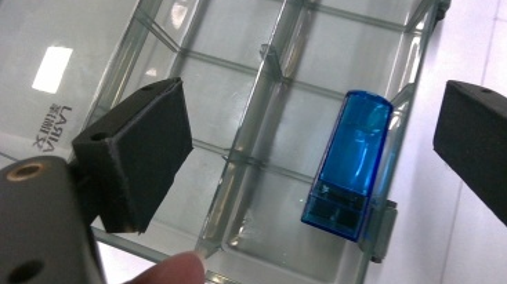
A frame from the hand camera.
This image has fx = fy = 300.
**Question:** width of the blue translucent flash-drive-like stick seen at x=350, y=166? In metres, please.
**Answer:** 0.020 metres

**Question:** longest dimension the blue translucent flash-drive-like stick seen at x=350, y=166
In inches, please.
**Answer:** 2.1 inches

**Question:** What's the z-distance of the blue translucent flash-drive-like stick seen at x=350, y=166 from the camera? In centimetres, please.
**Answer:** 10.9 centimetres

